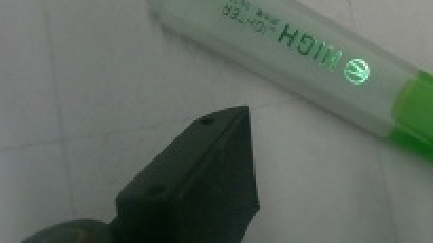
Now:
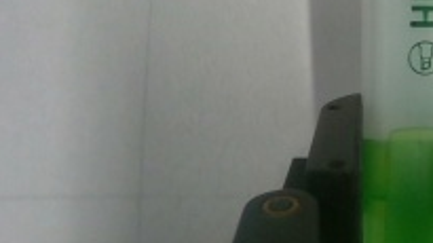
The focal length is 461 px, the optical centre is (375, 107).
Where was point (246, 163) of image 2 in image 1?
[167, 91]
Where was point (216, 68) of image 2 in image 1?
[120, 2]
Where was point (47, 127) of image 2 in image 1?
out of view
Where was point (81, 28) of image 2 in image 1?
out of view
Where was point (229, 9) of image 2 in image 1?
out of view
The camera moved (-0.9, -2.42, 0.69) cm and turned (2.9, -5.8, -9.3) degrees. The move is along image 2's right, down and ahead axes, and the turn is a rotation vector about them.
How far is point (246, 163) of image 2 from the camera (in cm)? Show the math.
Same point in image 1: (167, 91)
Lens distortion: small
Corrected for the turn = (167, 91) rotated by (-2.9, 5.8, 9.3) degrees = (224, 86)
Shift in y = 86 - 163 = -77 px
Pixels from centre = 86 - 107 = -21 px
Depth = (focal length × move down - pixels from centre × move ahead) / shift = (461 × (-2.42) - (-21) × 0.69) / (-77) = (-1115.62 - (-14.49)) / (-77) = -1101.13 / (-77) = 14.3 cm
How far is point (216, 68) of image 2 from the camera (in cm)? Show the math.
Same point in image 1: (120, 2)
Lens distortion: small
Corrected for the turn = (120, 2) rotated by (-2.9, 5.8, 9.3) degrees = (197, -3)
Shift in y = -3 - 68 = -71 px
Pixels from centre = -3 - 107 = -110 px
Depth = (focal length × move down - pixels from centre × move ahead) / shift = (461 × (-2.42) - (-110) × 0.69) / (-71) = (-1115.62 - (-75.9)) / (-71) = -1039.72 / (-71) = 14.6 cm
